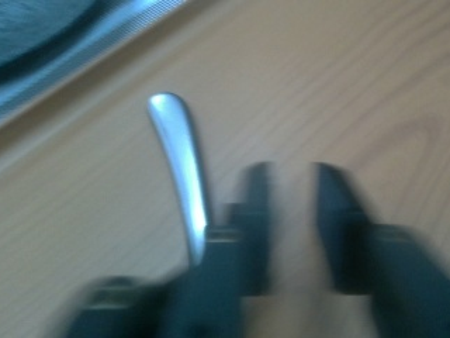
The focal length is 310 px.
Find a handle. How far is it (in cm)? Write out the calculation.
Pixel: (176, 148)
Endpoints: (173, 180), (203, 171)
Size in pixels = sqrt((203 - 173)^2 + (180 - 171)^2) = 31 px
Physical size: about 1.4 cm
Distance from the camera = focal length * physical size / size in pixels = 310 * 1.4 / 31 = 14.0 cm
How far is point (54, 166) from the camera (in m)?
0.14
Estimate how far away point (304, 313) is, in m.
0.12
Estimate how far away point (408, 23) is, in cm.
19.0
